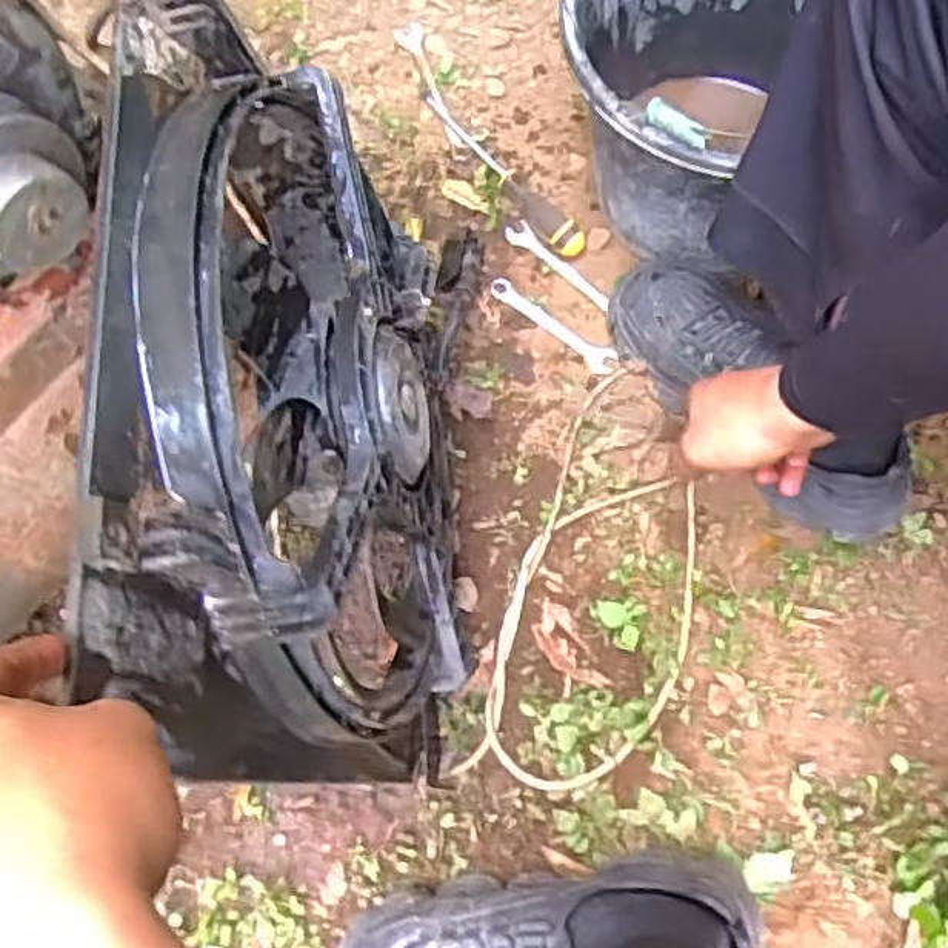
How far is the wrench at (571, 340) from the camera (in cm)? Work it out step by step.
Edge pixels: (490, 287), (613, 368)
Real size across the line of sight ≈ 14.0 cm
Size in the image = √((613 - 490)² + (368 - 287)²) = 147 px
Focal length ≈ 900 px
Distance from the camera = focal length × real size / size in the image = 900 × 14.0 / 147 = 85.7 cm
